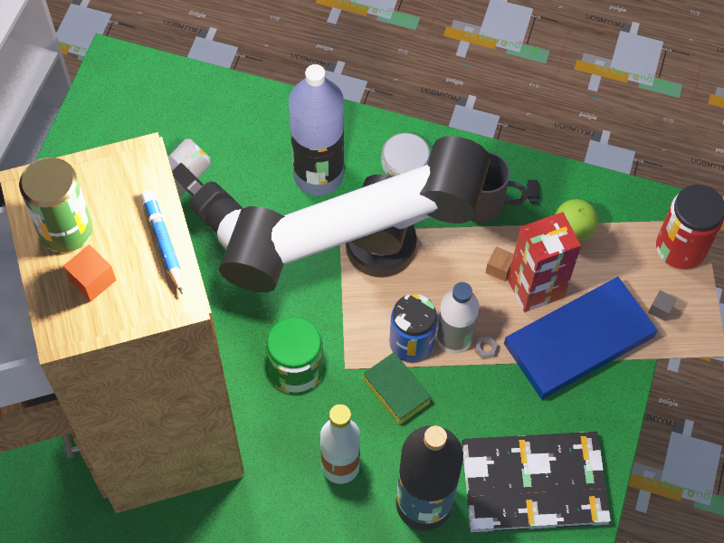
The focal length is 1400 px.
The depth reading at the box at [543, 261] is 2.17 meters.
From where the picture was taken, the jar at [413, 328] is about 2.19 meters away.
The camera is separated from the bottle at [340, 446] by 2.06 meters.
